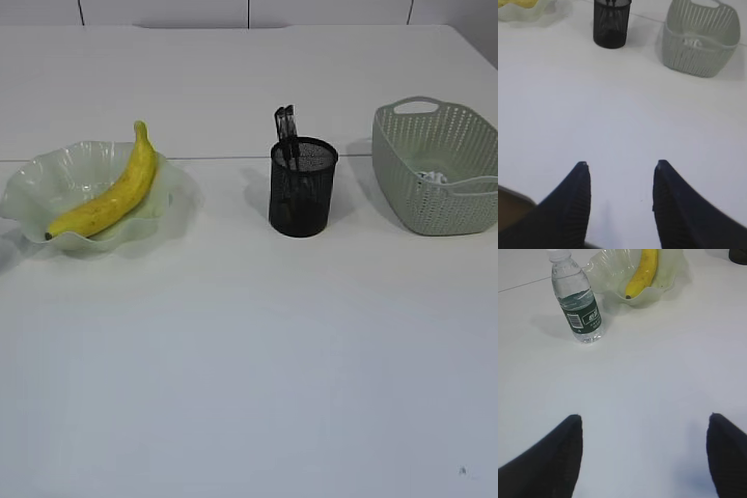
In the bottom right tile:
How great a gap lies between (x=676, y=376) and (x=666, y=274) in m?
0.280

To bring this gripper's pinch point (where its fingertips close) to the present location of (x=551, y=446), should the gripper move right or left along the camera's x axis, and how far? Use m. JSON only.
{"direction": "left", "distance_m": 0.035}

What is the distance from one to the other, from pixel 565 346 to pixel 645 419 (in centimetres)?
21.9

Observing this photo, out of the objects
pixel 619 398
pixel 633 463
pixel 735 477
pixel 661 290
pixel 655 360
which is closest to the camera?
pixel 735 477

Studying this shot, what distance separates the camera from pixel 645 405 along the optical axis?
0.382 meters

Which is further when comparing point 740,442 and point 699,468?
point 699,468

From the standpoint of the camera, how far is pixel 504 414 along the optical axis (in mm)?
419

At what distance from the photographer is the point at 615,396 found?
1.314ft

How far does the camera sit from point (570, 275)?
38.3 cm

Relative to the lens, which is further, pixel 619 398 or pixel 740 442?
pixel 619 398

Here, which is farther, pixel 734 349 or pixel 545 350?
pixel 545 350

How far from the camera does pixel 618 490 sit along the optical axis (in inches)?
12.60

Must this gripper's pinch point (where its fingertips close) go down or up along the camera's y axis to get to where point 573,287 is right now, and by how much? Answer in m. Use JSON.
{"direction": "up", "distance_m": 0.160}

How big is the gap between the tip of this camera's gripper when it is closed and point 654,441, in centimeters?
23.7

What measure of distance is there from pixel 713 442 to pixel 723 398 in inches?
11.10

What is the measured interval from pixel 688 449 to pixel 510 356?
36.5cm

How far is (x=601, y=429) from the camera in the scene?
0.372 metres

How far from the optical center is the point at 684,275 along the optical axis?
566mm

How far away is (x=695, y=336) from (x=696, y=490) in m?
0.254

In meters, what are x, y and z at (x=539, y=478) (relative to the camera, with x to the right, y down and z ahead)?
(-0.024, 0.030, 0.077)

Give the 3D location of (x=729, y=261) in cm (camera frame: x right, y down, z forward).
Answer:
(24.7, -26.0, 57.3)

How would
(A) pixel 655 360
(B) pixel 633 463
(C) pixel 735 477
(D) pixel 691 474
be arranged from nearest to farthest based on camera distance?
(C) pixel 735 477 < (D) pixel 691 474 < (B) pixel 633 463 < (A) pixel 655 360

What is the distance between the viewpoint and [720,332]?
44.4cm

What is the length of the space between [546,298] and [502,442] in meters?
0.341

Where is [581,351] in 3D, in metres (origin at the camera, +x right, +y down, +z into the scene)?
(-0.075, -0.041, 0.473)

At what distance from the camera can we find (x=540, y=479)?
78mm

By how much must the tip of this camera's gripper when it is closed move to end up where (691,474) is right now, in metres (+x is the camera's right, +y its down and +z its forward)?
(0.074, 0.096, 0.192)
